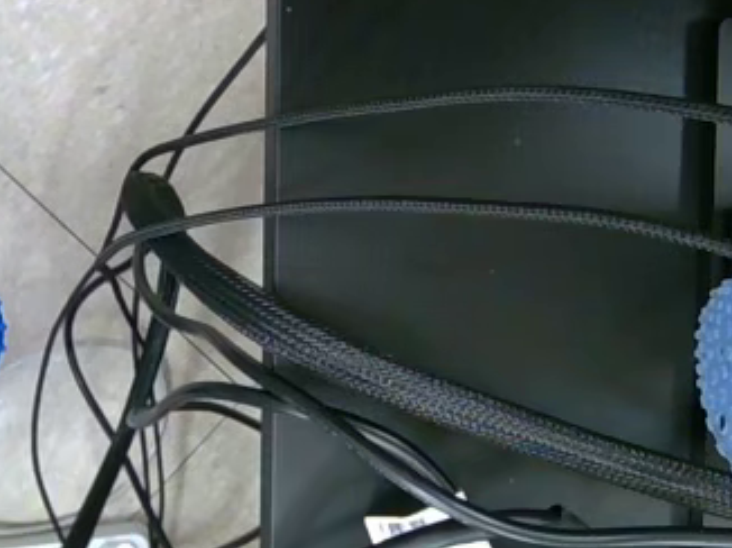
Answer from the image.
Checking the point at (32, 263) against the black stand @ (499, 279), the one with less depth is the black stand @ (499, 279).
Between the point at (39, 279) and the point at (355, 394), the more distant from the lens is the point at (39, 279).
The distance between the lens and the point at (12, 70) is 73 centimetres.
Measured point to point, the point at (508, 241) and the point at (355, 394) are 8 centimetres apart.
